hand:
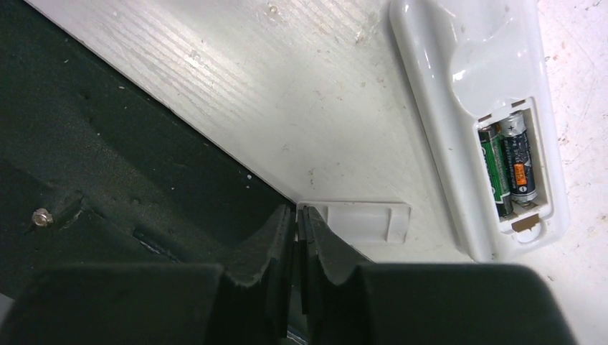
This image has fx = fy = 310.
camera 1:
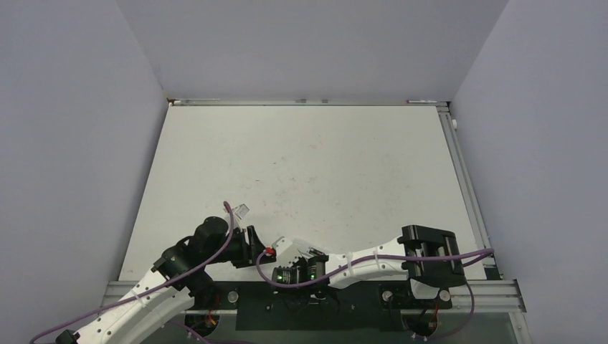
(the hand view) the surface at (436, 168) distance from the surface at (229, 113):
99 mm.
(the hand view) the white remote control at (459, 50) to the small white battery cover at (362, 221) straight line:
86 mm.
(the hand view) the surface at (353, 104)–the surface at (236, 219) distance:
77 mm.
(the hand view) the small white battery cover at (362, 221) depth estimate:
156 mm.
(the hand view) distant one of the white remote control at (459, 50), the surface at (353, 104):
The surface at (353, 104).
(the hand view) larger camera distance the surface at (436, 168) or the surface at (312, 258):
The surface at (436, 168).
